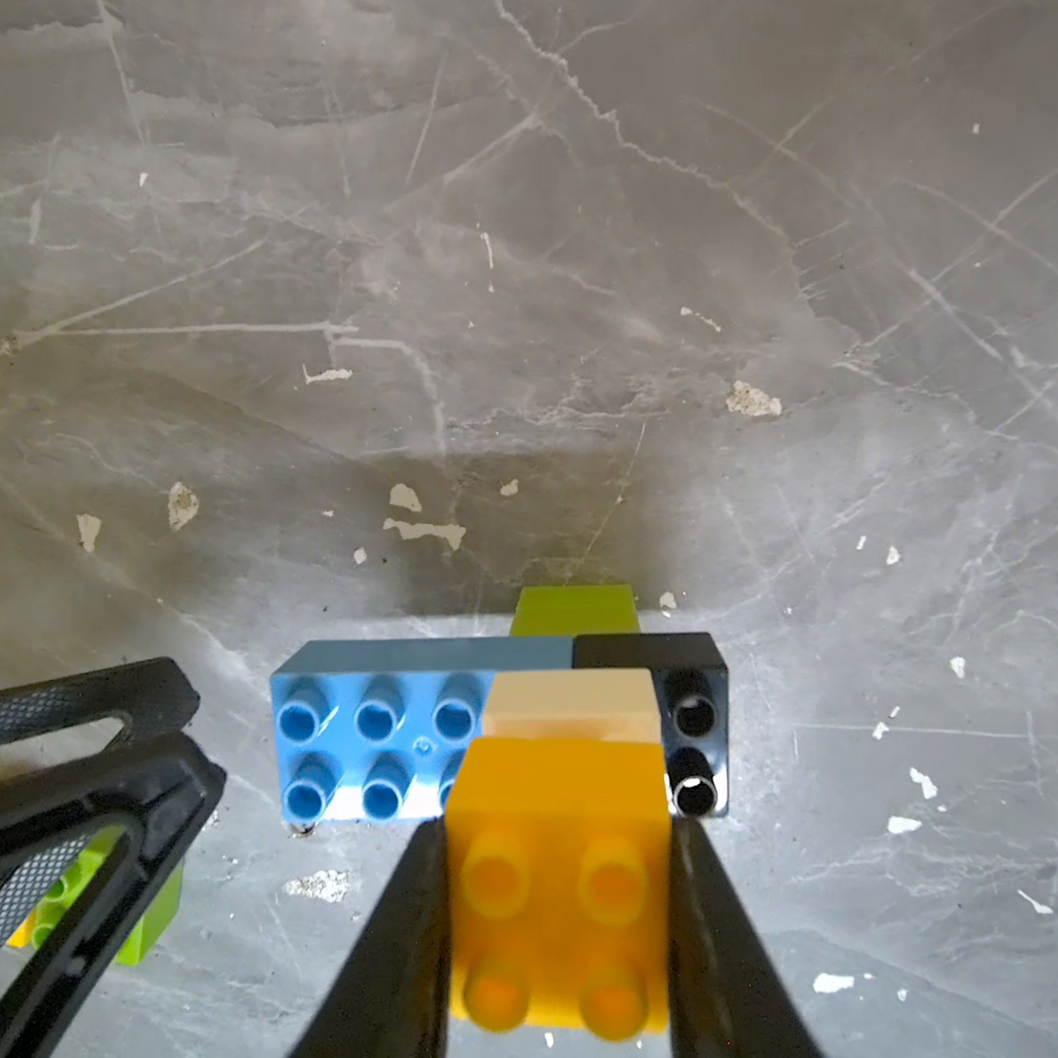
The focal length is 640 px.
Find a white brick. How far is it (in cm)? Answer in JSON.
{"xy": [569, 706], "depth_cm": 10.2}
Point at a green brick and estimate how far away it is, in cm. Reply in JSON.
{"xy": [573, 613], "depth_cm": 16.6}
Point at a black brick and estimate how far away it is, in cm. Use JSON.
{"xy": [692, 694], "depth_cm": 12.9}
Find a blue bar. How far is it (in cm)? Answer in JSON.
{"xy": [372, 736], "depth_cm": 13.4}
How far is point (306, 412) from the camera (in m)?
0.187
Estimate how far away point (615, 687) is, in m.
0.108
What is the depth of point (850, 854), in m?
0.198
